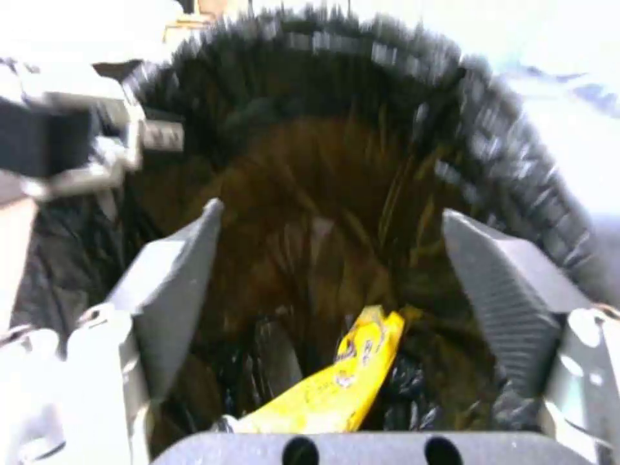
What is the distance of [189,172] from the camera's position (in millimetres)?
226

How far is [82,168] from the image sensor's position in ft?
0.454

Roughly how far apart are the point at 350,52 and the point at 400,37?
29mm

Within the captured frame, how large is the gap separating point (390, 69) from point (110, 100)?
0.149 metres

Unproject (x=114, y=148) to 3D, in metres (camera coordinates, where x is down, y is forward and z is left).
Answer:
(-0.032, 0.151, 0.093)

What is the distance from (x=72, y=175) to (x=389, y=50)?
165mm

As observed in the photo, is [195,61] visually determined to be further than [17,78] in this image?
Yes

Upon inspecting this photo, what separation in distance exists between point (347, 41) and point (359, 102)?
0.037 metres

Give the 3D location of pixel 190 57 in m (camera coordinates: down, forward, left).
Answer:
(-0.073, 0.172, 0.065)

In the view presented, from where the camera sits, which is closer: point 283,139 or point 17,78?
point 17,78

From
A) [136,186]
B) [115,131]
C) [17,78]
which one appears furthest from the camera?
[136,186]

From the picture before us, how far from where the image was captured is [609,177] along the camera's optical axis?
381 millimetres

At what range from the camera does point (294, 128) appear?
0.236 meters

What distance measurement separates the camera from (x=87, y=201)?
16.7cm

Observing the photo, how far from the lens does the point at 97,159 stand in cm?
14.4

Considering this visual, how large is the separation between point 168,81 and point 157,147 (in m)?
0.029

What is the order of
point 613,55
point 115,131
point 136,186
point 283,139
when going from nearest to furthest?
point 115,131 → point 136,186 → point 283,139 → point 613,55

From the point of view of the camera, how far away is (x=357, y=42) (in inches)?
7.20

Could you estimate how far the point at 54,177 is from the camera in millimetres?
128

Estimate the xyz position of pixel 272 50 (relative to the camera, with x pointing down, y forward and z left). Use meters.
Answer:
(-0.078, 0.177, 0.020)

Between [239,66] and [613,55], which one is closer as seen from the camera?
[239,66]

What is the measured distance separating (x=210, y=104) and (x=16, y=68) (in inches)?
3.52

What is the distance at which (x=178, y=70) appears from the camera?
17.3 centimetres
